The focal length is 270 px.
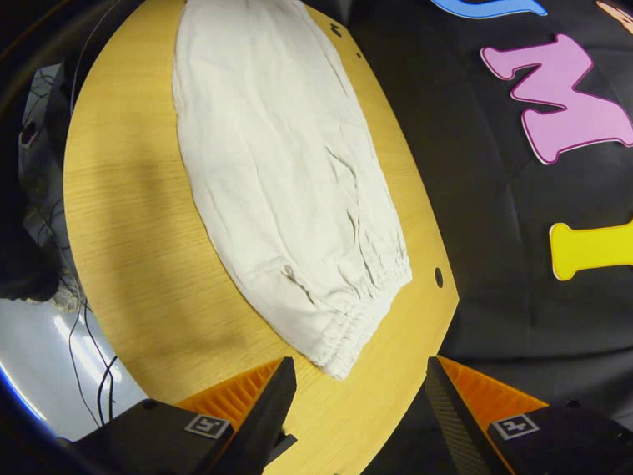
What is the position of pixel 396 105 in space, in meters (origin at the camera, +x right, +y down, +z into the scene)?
(0.235, -0.474, 0.721)

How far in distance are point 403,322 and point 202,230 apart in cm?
37.2

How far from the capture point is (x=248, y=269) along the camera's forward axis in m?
0.222

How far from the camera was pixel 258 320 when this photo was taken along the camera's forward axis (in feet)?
0.724

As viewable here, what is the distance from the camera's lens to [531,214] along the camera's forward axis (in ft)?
1.704

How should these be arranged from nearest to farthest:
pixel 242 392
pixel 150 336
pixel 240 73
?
1. pixel 242 392
2. pixel 150 336
3. pixel 240 73

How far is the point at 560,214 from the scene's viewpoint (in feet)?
1.499

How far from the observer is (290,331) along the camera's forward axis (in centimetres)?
23.2

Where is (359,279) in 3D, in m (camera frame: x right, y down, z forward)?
(0.055, 0.061, 0.335)

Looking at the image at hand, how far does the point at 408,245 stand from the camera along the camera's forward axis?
523mm

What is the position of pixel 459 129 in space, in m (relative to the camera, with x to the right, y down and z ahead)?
(0.383, -0.345, 0.606)

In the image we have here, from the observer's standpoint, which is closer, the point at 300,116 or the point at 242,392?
the point at 242,392

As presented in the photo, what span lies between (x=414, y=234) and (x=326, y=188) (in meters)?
0.316

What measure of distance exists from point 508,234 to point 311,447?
0.705 metres

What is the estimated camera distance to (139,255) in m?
0.159

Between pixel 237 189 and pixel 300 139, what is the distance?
14.1cm

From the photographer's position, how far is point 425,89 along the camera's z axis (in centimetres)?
63.2

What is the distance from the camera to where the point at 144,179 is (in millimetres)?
173

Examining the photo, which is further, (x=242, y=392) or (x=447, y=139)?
(x=447, y=139)

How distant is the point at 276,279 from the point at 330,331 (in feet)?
0.279

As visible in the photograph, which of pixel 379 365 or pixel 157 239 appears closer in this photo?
pixel 157 239

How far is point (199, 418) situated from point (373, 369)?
316 millimetres

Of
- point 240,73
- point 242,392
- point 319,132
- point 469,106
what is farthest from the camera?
point 469,106
